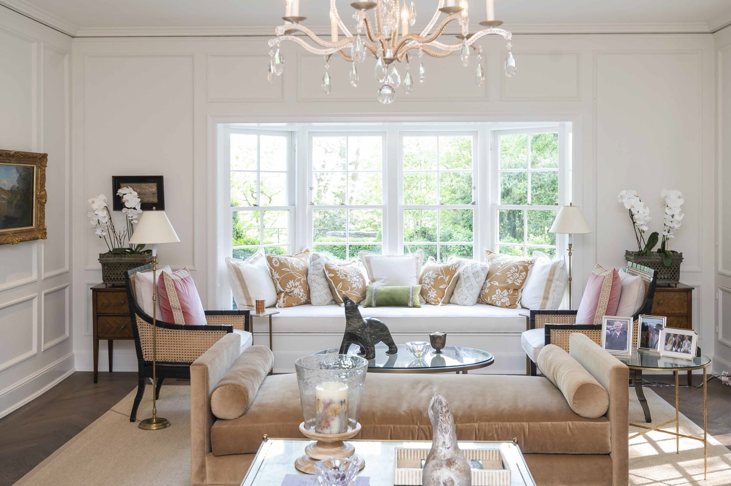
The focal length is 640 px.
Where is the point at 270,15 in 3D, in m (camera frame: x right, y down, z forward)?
(-0.70, -1.67, 4.69)

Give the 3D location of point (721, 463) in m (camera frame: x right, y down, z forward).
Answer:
(1.83, 1.14, 3.38)

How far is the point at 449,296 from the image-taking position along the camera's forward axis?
5545 mm

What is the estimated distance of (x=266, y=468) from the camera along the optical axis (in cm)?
234

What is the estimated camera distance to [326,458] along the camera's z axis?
226cm

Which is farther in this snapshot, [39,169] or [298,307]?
[298,307]

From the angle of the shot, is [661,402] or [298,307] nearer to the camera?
[661,402]

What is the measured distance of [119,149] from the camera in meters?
5.12

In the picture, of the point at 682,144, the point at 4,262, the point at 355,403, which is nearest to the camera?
the point at 355,403

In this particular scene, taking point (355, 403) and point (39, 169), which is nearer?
point (355, 403)

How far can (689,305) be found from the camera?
4784 mm

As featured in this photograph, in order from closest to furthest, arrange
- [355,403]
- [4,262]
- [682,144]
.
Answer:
[355,403], [4,262], [682,144]

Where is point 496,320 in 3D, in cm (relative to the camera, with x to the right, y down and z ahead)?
(102, 60, 508)

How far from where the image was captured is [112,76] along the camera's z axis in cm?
508

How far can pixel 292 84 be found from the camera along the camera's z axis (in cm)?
512

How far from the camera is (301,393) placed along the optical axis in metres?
2.31

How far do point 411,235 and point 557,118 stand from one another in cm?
174

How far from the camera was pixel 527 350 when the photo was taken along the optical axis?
14.3ft

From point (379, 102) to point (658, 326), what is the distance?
109 inches

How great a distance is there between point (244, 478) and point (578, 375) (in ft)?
5.02

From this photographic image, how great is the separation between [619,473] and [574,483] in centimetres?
19

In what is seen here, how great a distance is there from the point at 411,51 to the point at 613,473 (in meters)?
3.20

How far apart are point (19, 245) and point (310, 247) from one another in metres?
2.52
